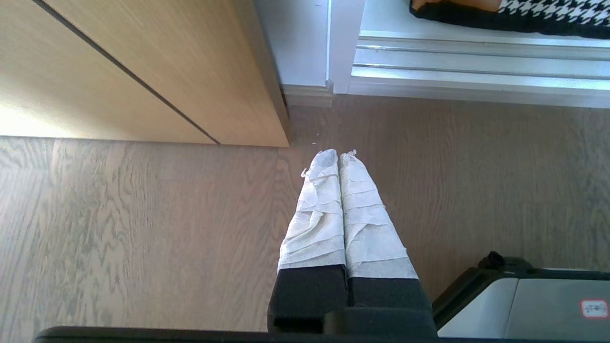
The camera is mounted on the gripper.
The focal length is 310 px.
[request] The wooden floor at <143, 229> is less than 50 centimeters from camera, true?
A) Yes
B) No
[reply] B)
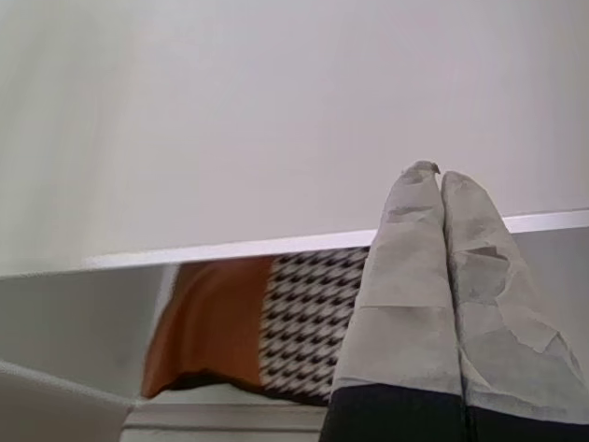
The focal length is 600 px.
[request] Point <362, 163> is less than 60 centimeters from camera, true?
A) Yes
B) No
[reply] A)
